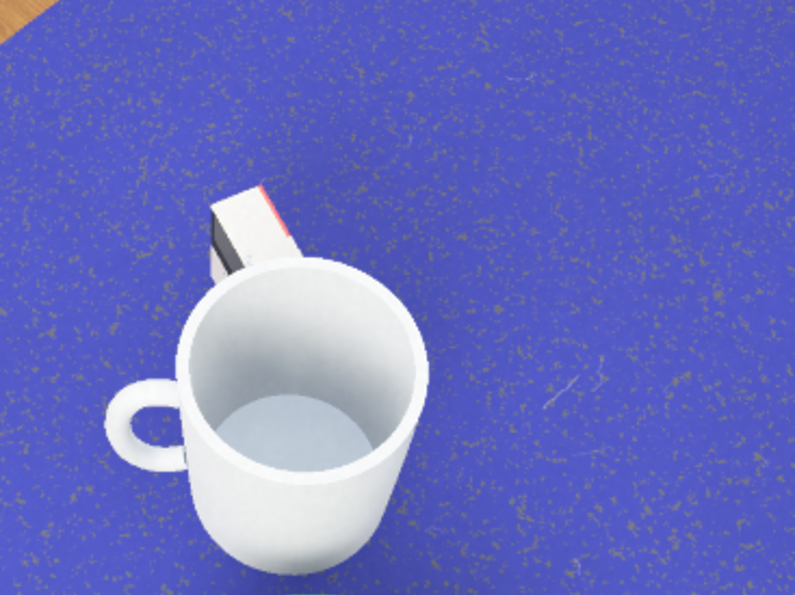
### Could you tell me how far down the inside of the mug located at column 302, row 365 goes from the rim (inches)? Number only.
4.2

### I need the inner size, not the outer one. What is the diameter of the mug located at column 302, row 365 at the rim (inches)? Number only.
3.3

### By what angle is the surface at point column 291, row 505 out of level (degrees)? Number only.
88

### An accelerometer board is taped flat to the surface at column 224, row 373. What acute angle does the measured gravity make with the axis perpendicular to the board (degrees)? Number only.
88

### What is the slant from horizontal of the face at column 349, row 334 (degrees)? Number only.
88

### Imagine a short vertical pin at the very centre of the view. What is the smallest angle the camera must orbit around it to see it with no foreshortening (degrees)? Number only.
61

